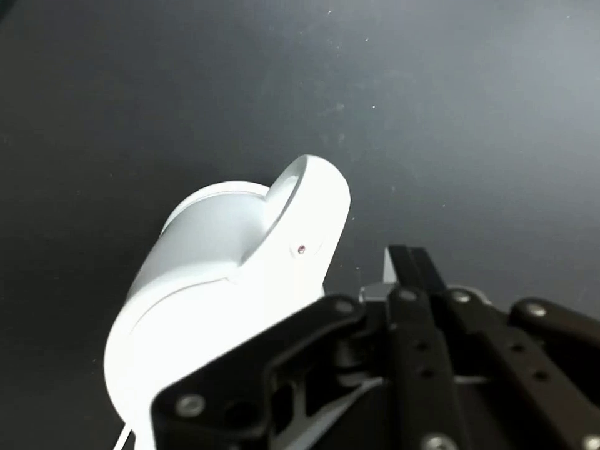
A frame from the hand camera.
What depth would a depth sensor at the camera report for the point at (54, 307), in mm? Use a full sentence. The point at (54, 307) appears at a camera distance of 416 millimeters.
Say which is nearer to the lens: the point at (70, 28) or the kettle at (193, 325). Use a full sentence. In this photo, of the point at (70, 28) and the kettle at (193, 325), the one closer to the camera is the kettle at (193, 325).
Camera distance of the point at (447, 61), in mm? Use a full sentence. The point at (447, 61) appears at a camera distance of 382 millimeters.
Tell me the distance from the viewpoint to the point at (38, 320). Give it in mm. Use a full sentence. The point at (38, 320) is at a depth of 419 millimeters.
